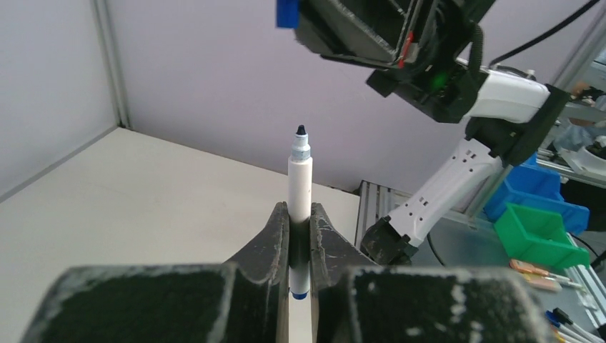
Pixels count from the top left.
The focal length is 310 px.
(1) Can you tell me the distance from the gripper's fingers to the blue cap at (283, 21), in centimetres?
Solution: 8.2
(2) Camera-to-thin white plastic marker pen at (299, 160) range, in centimetres?
Solution: 11.2
